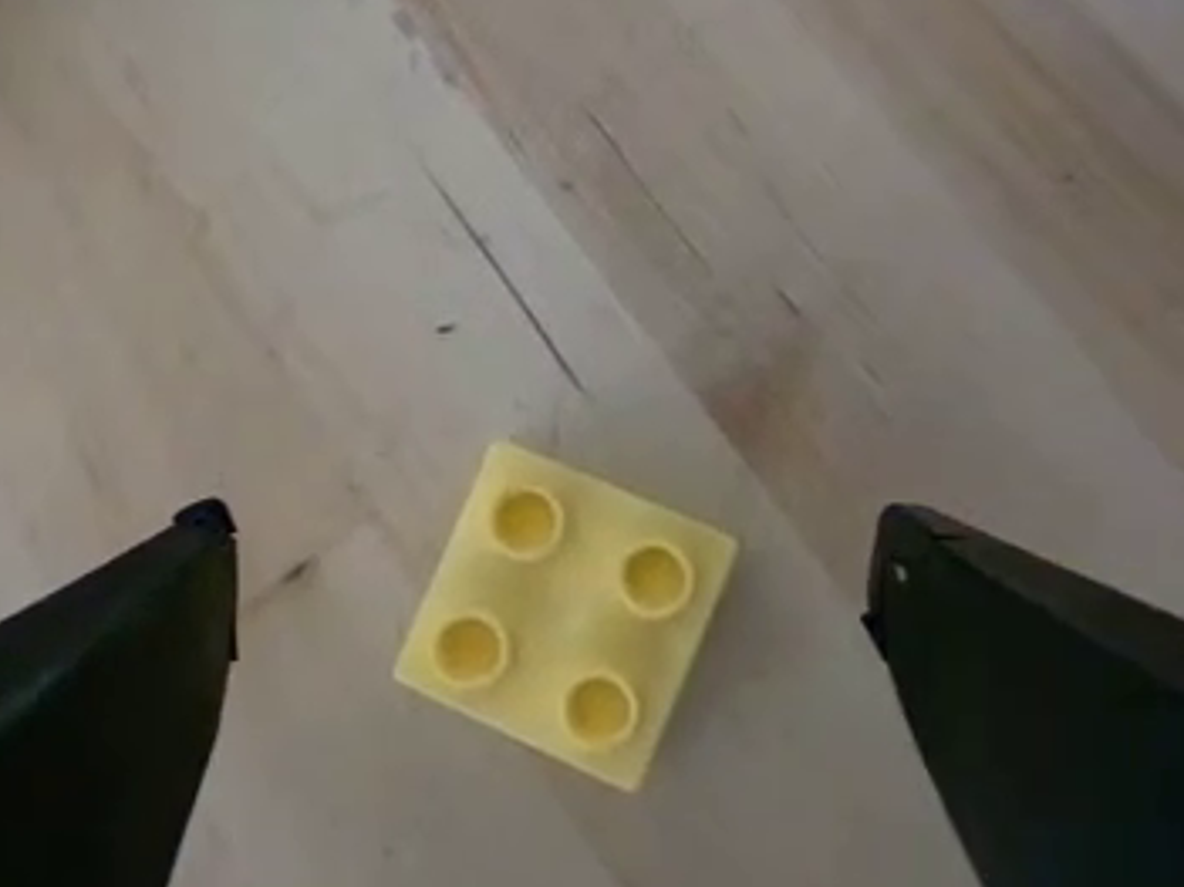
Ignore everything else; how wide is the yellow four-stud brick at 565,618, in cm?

Approximately 3.3 cm.

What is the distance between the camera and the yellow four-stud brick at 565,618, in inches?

Approximately 5.4 in.

